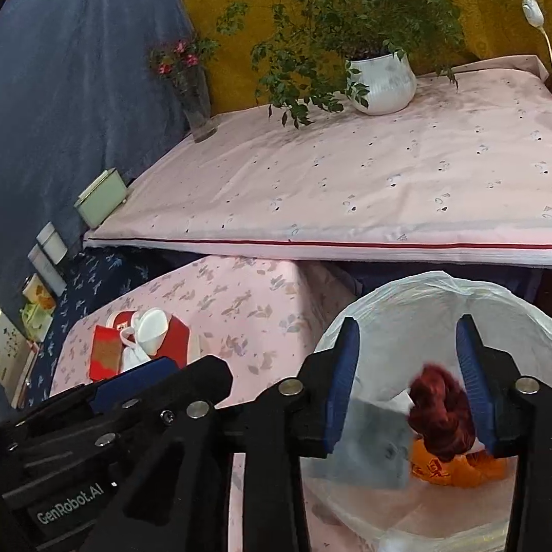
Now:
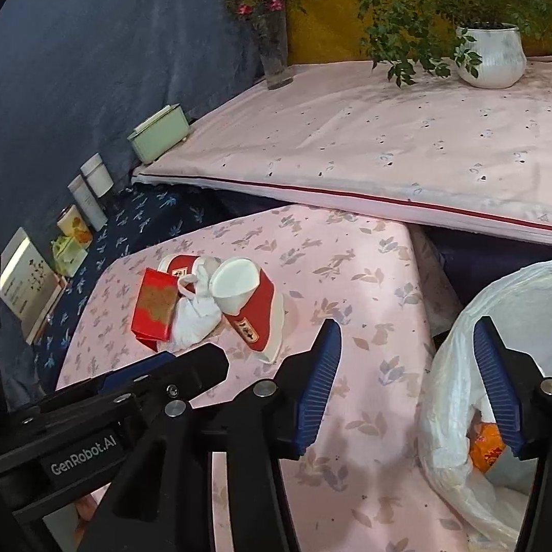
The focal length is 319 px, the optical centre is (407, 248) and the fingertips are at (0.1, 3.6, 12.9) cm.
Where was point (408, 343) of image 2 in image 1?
[288, 366]
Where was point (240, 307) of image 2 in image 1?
[156, 349]
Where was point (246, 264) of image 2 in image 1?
[158, 313]
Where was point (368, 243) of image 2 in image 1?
[262, 283]
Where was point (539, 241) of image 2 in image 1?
[406, 259]
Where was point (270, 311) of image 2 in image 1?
[187, 351]
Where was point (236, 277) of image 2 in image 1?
[152, 325]
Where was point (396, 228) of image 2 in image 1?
[285, 266]
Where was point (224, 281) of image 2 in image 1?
[144, 329]
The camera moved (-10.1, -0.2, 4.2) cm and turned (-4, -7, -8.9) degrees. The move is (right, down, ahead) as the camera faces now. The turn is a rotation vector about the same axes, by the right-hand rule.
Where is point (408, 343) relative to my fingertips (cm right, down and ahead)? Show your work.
Match in image 1: (288, 366)
Lens distortion: too large to triangulate
Estimated depth ≈ 27.5 cm
Right of the camera ≈ 0.2 cm
Down from the camera ≈ 8.5 cm
From the fingertips = (right, down, depth) - fingertips = (0.2, 8.5, 27.5) - (0.1, 3.6, 12.9) = (0.1, 4.9, 14.6) cm
Would closing now pinch that exact spot? no
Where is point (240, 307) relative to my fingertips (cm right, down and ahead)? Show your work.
Match in image 1: (156, 349)
Lens distortion: too large to triangulate
Estimated depth ≈ 23.7 cm
Right of the camera ≈ -13.9 cm
Down from the camera ≈ 5.0 cm
From the fingertips = (right, down, depth) - fingertips = (-13.9, 5.0, 23.7) - (0.1, 3.6, 12.9) = (-14.0, 1.4, 10.8) cm
Would closing now pinch that exact spot? no
